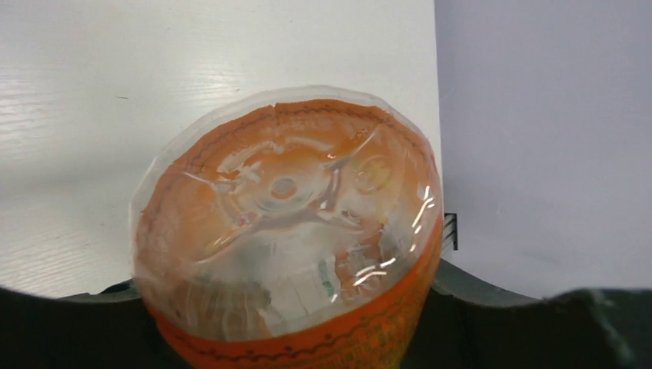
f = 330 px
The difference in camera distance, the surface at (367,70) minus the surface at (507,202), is -22.3 cm.
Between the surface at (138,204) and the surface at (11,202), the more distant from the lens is the surface at (138,204).
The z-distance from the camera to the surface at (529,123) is 65.0 cm.
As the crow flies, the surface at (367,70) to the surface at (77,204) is 40.3 cm.
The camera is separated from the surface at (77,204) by 24.7 cm.
